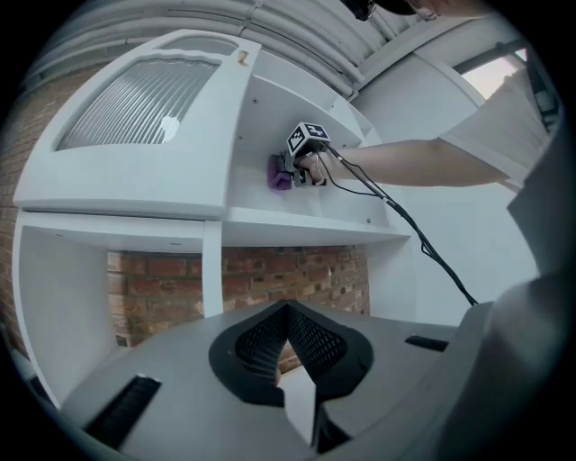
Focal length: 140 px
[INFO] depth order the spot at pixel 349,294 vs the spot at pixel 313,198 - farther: the spot at pixel 349,294
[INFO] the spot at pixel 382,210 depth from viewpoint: 35.4 cm
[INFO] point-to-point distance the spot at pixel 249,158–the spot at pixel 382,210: 45.4 cm
